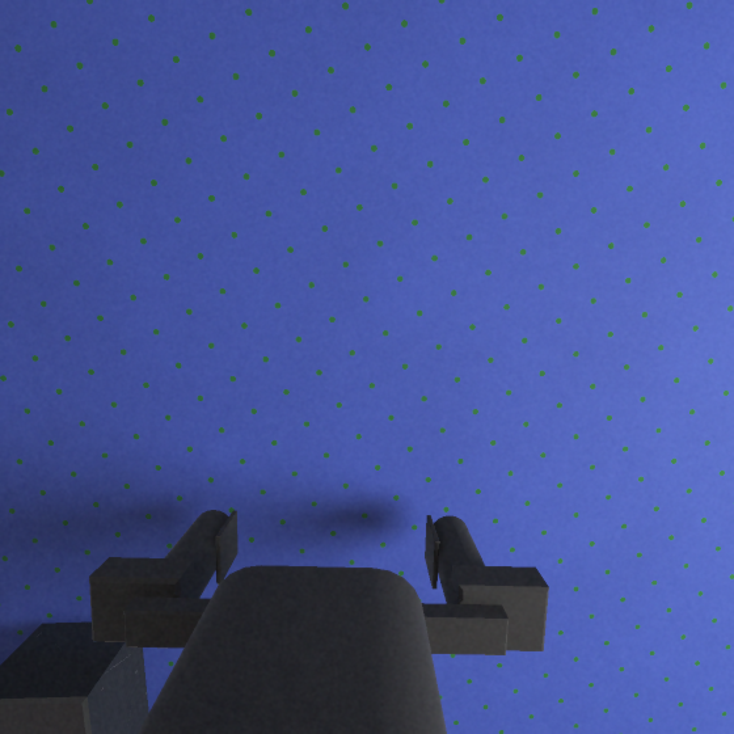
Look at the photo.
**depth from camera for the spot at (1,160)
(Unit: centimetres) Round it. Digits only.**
15

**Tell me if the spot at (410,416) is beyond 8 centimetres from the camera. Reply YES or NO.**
YES

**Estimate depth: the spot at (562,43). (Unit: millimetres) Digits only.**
147

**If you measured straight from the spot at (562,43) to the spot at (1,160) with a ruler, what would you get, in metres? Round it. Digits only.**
0.20

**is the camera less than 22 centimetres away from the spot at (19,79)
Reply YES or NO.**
YES

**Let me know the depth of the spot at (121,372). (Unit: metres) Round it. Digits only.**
0.16

